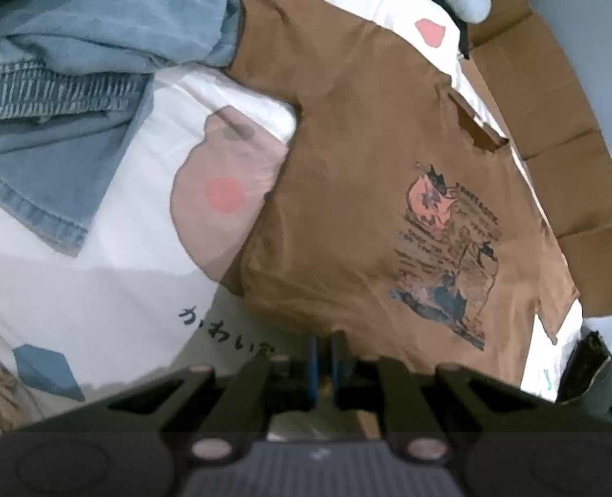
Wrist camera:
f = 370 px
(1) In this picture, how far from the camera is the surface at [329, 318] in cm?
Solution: 34.6
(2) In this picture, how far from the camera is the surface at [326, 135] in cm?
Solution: 38.9
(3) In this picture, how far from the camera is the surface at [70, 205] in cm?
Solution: 23.4
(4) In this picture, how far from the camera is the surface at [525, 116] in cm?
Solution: 73.0
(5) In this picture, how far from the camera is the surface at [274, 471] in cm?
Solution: 5.3
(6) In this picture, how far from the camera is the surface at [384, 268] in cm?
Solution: 39.2
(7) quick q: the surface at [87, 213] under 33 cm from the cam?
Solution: yep
